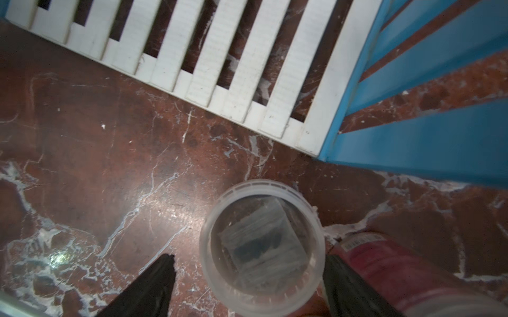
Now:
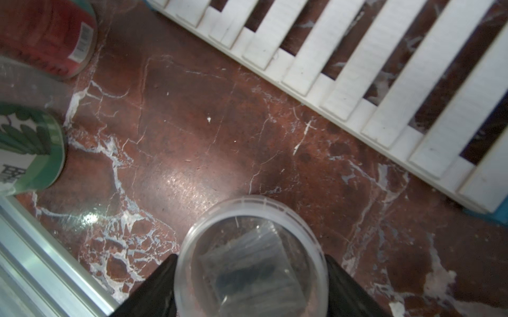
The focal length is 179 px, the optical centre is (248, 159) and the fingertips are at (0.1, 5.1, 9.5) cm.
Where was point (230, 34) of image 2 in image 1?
[96, 46]
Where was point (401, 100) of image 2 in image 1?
[243, 82]
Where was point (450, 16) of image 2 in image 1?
[264, 12]
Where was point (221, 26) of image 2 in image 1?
[87, 40]
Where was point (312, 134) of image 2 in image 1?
[195, 122]
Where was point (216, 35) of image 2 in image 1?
[84, 49]
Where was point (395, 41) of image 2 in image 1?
[229, 35]
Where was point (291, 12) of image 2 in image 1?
[146, 21]
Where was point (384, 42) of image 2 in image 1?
[222, 37]
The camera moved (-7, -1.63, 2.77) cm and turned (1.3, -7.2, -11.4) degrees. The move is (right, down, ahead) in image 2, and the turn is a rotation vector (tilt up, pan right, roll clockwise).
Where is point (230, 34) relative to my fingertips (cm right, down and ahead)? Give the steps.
Same point in image 1: (96, 46)
Lens distortion: small
Without the rotation = (96, 46) rotated by (-1.3, 7.2, 11.4) degrees = (154, 38)
Parallax in x = 154 - 230 = -76 px
Pixels from centre = 154 - 248 = -94 px
Depth = (focal length * move right - pixels from centre * move ahead) / parallax = (179 * (-7) - (-94) * 2.77) / (-76) = (-1253 - (-260.38)) / (-76) = -992.62 / (-76) = 13.1 cm
Right of the camera ≈ -1.3 cm
Down from the camera ≈ -8.6 cm
From the fingertips = (right, down, depth) - fingertips = (-1.3, -8.6, 13.1) - (0.1, 5.1, 9.5) = (-1.4, -13.7, 3.6) cm
Between the fingers? no
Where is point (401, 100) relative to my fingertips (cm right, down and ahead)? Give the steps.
Same point in image 1: (243, 82)
Lens distortion: small
Without the rotation = (243, 82) rotated by (-1.3, 7.2, 11.4) degrees = (280, 89)
Parallax in x = 280 - 401 = -121 px
Pixels from centre = 280 - 248 = 32 px
Depth = (focal length * move right - pixels from centre * move ahead) / parallax = (179 * (-7) - 32 * 2.77) / (-121) = (-1253 - 88.64) / (-121) = -1341.64 / (-121) = 11.1 cm
Right of the camera ≈ 9.6 cm
Down from the camera ≈ -3.5 cm
From the fingertips = (right, down, depth) - fingertips = (9.6, -3.5, 11.1) - (0.1, 5.1, 9.5) = (9.5, -8.6, 1.6) cm
Between the fingers? no
